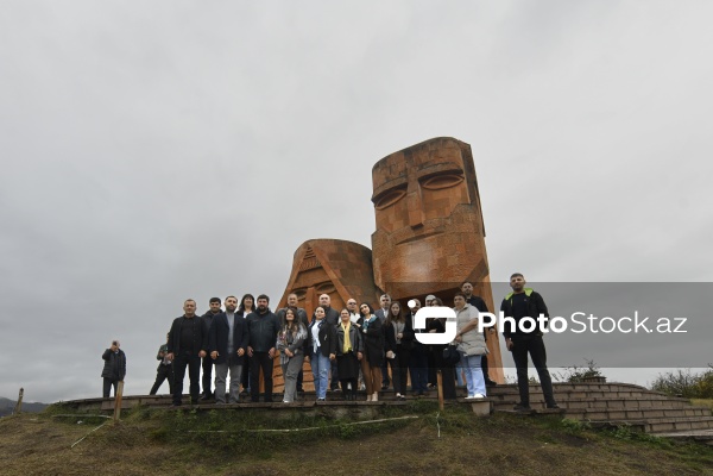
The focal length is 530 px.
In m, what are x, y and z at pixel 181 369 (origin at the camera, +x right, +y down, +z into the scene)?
(-2.63, 1.97, 7.97)

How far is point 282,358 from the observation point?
8.12 metres

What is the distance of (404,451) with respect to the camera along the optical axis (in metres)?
5.93

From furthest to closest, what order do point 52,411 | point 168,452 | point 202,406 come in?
point 52,411
point 202,406
point 168,452

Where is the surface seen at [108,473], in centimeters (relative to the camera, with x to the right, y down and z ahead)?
(-253, 240, 542)

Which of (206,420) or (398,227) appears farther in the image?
(398,227)

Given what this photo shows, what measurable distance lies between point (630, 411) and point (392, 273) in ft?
21.7

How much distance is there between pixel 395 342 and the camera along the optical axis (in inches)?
336

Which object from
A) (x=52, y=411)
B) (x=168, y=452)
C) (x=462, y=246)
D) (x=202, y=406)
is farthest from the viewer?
(x=462, y=246)

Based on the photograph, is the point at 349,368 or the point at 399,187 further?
the point at 399,187

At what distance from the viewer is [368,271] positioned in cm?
1568

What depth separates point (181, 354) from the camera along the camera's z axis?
8016 mm

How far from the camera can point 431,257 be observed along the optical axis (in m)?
13.2

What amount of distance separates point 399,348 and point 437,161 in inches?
261

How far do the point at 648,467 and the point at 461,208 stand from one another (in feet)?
27.2

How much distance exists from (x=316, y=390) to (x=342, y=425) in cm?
161

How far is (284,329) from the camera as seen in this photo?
818 centimetres

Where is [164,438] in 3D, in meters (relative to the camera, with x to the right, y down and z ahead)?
(-2.39, 2.50, 6.61)

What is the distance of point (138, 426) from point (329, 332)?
9.45 feet

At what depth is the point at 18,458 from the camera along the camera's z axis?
6121 mm

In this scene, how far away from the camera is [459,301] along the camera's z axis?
774cm

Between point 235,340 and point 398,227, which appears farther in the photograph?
point 398,227

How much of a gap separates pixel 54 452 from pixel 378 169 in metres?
10.7
